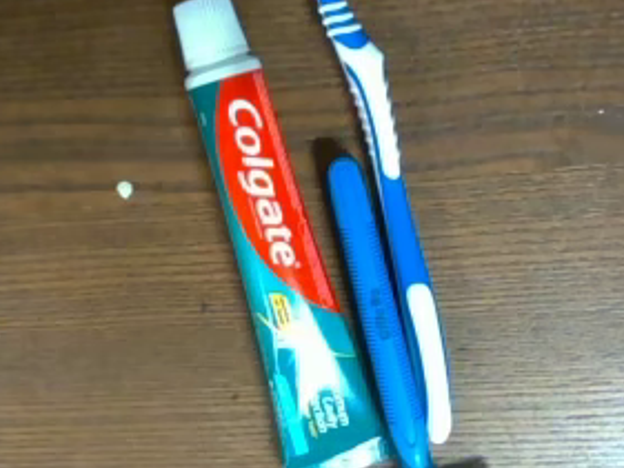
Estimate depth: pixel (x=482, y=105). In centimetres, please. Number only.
21

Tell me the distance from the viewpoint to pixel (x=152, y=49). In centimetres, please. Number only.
21

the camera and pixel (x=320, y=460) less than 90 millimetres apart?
No

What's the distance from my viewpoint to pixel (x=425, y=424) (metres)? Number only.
0.22

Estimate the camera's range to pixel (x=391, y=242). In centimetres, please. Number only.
21

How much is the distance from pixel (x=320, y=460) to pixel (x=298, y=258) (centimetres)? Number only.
6

